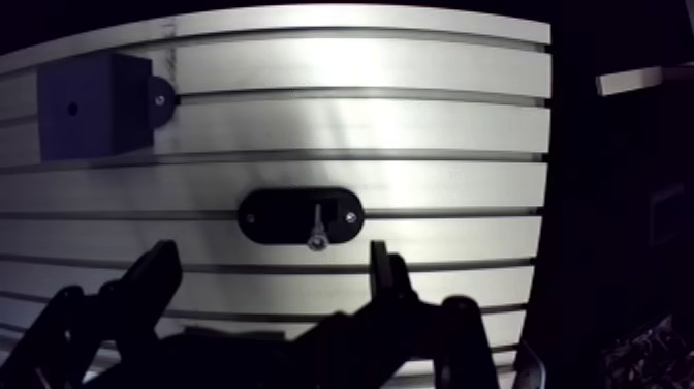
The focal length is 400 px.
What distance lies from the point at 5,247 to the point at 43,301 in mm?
78

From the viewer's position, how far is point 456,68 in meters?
0.303

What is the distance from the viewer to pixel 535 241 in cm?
34.2

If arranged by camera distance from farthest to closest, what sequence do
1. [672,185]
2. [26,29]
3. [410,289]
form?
[672,185]
[26,29]
[410,289]

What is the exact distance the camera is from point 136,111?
0.273m

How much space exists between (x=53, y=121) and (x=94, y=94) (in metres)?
0.045

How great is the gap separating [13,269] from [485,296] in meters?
0.520

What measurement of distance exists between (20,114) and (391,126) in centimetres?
36.9

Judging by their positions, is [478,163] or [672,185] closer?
[478,163]

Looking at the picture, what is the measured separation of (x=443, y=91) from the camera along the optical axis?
31.4 centimetres

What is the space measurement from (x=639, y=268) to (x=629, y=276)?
2.84 inches

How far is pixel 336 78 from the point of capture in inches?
11.89

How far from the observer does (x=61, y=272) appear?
1.112 feet

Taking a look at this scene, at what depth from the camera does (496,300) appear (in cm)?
35.7

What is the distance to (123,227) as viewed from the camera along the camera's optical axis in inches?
12.93

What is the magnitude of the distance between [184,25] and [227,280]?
0.227 m

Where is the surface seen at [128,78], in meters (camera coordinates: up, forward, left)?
(0.095, 0.254, 0.161)

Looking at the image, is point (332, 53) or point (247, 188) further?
point (247, 188)

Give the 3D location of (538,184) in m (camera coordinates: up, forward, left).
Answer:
(0.019, 0.328, -0.178)

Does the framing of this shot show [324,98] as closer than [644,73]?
Yes

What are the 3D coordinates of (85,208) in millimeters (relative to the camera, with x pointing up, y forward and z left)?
(-3, 322, 248)

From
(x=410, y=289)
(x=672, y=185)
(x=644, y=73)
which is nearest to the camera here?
(x=410, y=289)

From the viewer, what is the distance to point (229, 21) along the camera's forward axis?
287 mm
